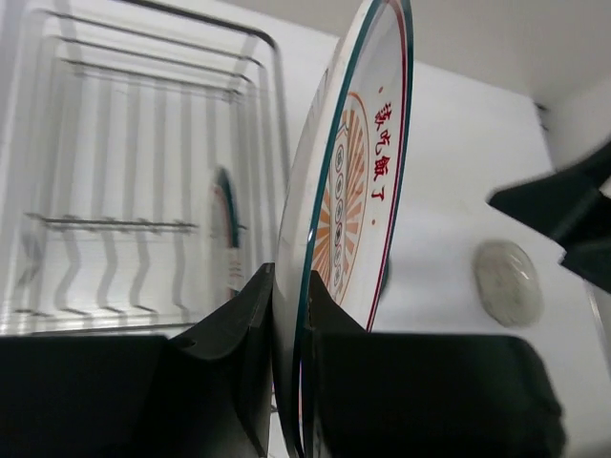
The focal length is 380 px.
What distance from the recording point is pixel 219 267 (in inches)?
17.53

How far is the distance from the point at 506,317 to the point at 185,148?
0.554m

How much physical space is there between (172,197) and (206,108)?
137mm

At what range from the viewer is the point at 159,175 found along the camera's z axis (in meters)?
0.447

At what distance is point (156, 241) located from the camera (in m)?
0.424

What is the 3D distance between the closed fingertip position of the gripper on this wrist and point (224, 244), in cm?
30.9

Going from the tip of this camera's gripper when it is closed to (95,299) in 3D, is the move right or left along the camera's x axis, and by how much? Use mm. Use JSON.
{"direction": "left", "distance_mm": 209}

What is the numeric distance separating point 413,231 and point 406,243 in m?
0.027

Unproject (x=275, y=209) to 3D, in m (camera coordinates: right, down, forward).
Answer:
(-0.040, -0.030, 0.497)

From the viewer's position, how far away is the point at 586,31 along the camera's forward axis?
0.669 meters

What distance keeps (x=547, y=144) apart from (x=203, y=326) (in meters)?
0.947

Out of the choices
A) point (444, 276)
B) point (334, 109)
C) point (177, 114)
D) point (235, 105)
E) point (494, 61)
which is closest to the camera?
point (334, 109)

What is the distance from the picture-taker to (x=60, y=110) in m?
0.420

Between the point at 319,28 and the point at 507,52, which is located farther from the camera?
the point at 507,52

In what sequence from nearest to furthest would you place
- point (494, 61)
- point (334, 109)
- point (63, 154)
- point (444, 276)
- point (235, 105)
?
point (334, 109), point (63, 154), point (235, 105), point (444, 276), point (494, 61)

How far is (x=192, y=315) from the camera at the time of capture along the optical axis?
416 mm

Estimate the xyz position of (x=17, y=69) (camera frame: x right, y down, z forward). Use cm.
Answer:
(-32.0, -18.2, 41.3)

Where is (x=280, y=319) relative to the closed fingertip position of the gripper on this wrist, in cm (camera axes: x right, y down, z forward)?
(0.0, 0.6, -5.3)

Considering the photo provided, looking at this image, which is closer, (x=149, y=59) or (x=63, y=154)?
(x=63, y=154)

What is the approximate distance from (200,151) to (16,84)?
0.206 meters

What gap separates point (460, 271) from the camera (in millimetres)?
601

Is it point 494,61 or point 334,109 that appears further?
point 494,61

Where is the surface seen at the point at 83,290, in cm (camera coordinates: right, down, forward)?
(-22.7, 5.9, 38.0)

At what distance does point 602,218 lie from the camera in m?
0.282

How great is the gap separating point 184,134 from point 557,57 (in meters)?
0.727

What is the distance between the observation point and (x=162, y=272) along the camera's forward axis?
41.7 cm

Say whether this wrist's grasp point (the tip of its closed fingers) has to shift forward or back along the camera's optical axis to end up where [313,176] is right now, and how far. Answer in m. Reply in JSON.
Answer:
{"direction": "back", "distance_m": 0.052}
